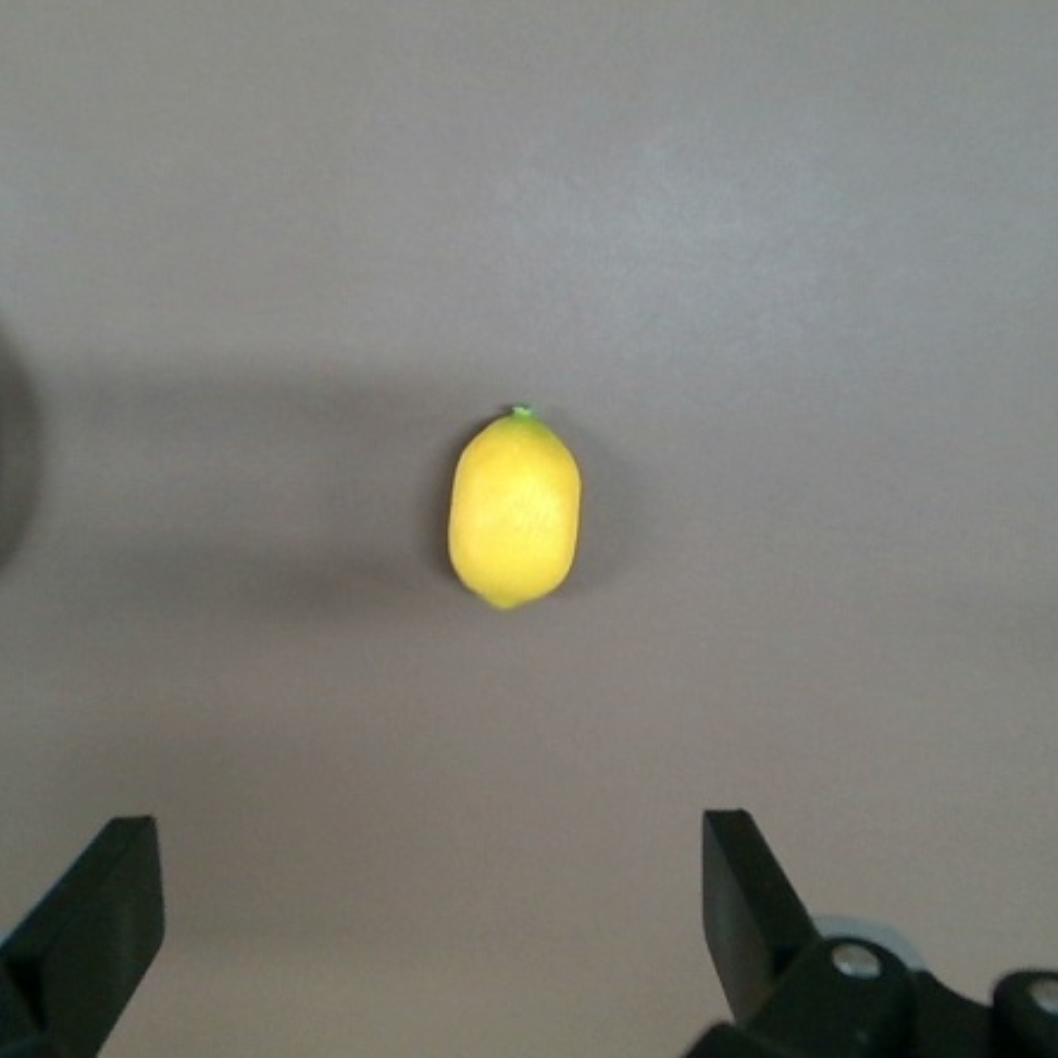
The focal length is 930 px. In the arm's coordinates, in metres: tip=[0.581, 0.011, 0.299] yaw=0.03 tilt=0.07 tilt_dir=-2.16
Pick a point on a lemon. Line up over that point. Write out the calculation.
Lemon: at (513, 532)
Going straight down, the gripper lands at: (487, 525)
Gap right in the image ≈ 0.012 m
Gap up in the image ≈ -0.002 m
Image right, in the arm's axes = (cos(yaw), sin(yaw)) = (cos(0.03), sin(0.03)) = (1.000, 0.030)
Image up, in the arm's axes = (-sin(yaw), cos(yaw)) = (-0.030, 1.000)
Move = gap right * image right + gap up * image up = 0.012 * (1.000, 0.030) + (-0.002) * (-0.030, 1.000) = (0.012, -0.002) m
Target = tip + move = (0.581, 0.011) + (0.012, -0.002) = (0.593, 0.009) m
Length of the move = sqrt(0.012^2 + (-0.002)^2) = 0.012 m
Lined up to begin with (within 0.02 m)? 0.012 < 0.02, so yes
